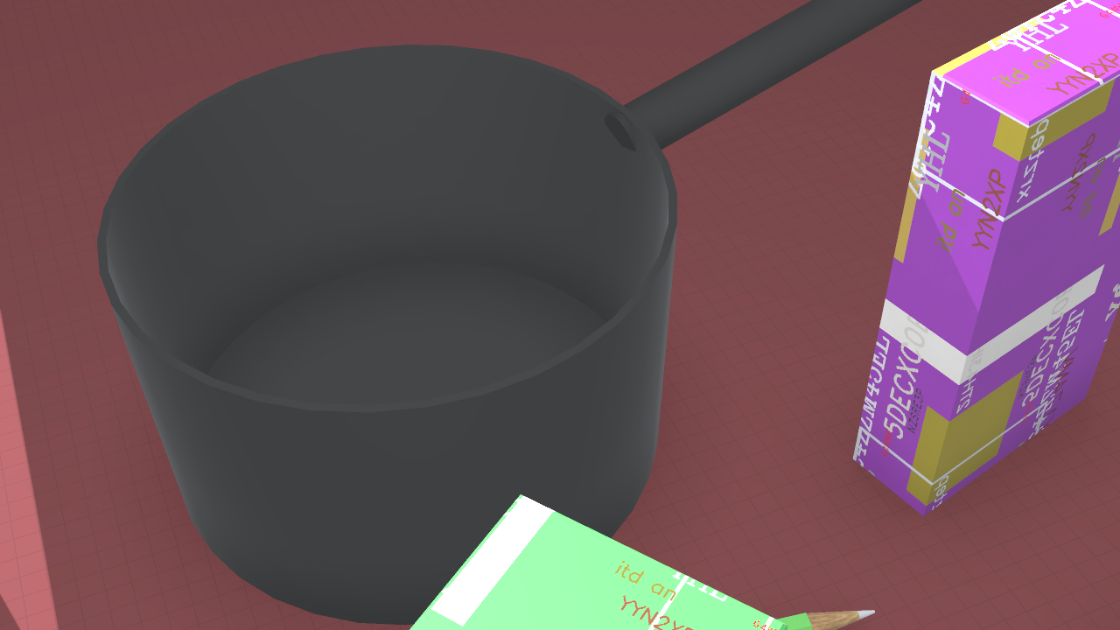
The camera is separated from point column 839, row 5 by 532 millimetres.
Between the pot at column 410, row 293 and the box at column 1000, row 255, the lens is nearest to the box.
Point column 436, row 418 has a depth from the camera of 408 millimetres.
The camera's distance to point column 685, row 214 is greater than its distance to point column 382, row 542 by 198 millimetres.
